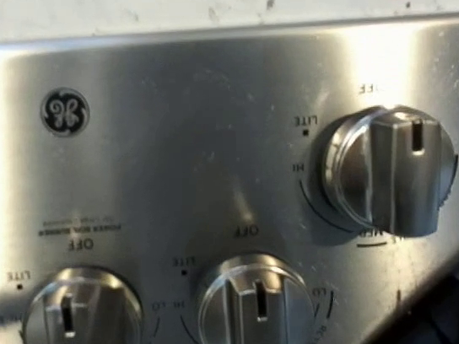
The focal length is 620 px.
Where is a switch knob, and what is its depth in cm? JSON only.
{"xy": [391, 159], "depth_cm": 19.1}
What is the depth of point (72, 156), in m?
0.22
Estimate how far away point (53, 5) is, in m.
0.21
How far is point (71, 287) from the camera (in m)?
0.20
